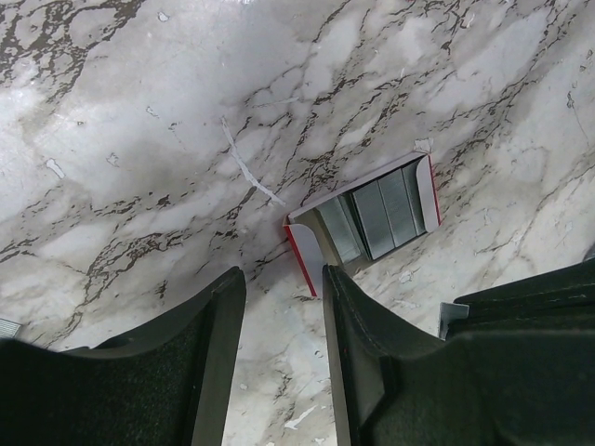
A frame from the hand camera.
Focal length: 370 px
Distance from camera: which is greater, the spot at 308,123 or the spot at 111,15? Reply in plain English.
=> The spot at 308,123.
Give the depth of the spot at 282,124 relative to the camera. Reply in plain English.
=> It's 14cm away.
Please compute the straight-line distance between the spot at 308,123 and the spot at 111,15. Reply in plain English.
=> 7cm
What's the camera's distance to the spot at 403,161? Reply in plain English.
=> About 16cm.
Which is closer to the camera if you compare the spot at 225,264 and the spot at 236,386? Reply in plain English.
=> The spot at 225,264 is the nearer one.
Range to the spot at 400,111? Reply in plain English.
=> 16cm.
